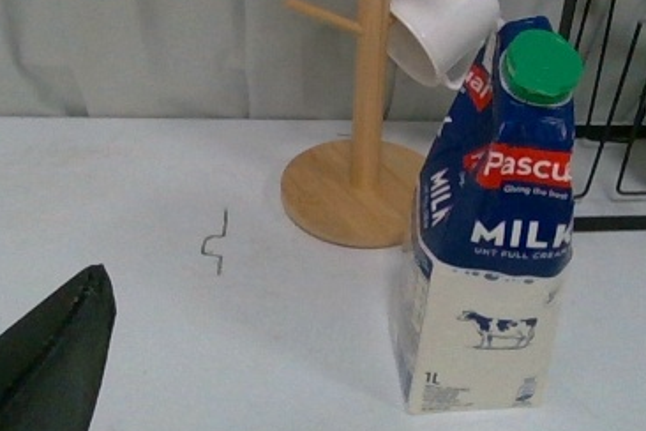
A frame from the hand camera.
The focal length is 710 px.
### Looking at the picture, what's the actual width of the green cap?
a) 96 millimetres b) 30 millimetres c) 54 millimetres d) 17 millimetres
b

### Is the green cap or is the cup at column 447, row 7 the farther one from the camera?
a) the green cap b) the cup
b

